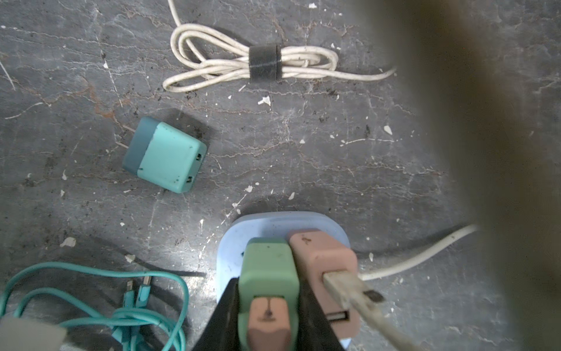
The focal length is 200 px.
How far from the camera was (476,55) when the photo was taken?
0.180m

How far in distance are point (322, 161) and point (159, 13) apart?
7.24 inches

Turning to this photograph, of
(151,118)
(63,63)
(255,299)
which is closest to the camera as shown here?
(255,299)

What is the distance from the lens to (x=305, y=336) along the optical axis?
0.223 feet

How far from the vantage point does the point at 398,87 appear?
17.6 centimetres

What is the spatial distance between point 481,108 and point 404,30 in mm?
98

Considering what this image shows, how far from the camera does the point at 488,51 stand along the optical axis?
0.592ft

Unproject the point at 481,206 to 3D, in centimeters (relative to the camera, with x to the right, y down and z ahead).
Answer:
(19.2, 2.5, 17.7)

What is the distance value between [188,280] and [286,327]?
0.430ft

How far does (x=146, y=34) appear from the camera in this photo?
16.9 centimetres

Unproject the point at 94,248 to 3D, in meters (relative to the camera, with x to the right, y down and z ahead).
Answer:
(-0.146, 0.056, 0.163)

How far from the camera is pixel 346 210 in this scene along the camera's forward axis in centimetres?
17.2

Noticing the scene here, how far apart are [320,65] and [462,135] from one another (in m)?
0.143

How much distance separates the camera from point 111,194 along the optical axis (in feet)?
0.540

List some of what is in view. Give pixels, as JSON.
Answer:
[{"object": "green plug", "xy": [267, 267]}]

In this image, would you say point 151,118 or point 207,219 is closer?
point 151,118

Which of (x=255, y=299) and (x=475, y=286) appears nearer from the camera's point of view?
(x=255, y=299)

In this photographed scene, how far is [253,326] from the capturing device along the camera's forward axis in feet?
0.210
